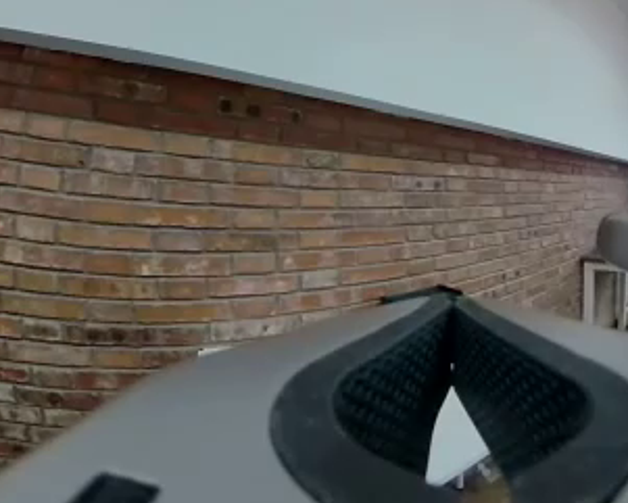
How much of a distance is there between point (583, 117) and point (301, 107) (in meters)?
1.589

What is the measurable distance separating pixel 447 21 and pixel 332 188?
2.401 ft

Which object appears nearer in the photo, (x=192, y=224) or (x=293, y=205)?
(x=192, y=224)

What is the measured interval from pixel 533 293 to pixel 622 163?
1725 millimetres

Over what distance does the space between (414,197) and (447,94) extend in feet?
1.249

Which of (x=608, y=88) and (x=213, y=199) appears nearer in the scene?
(x=213, y=199)

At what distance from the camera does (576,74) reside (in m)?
1.164

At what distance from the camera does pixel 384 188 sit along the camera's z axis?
3.350 ft

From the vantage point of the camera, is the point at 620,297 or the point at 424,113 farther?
the point at 620,297

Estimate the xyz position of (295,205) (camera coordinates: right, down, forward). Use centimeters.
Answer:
(-5.5, -12.7, 93.8)

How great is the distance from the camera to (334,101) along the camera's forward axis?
922 millimetres

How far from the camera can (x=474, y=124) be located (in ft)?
3.133

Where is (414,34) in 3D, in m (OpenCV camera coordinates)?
(0.275, -0.684, 0.813)

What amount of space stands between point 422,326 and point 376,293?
0.980m

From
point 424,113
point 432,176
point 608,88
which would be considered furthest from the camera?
point 608,88

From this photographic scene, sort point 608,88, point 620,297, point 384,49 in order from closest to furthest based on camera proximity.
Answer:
1. point 384,49
2. point 608,88
3. point 620,297

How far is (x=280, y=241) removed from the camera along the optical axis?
941 millimetres

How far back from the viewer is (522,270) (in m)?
1.307

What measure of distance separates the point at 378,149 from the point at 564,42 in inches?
55.59

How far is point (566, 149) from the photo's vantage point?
4.058 ft

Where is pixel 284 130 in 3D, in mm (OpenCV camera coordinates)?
(-97, -334, 894)

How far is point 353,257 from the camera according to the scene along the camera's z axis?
1018 millimetres

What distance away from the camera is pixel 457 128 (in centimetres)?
108.3
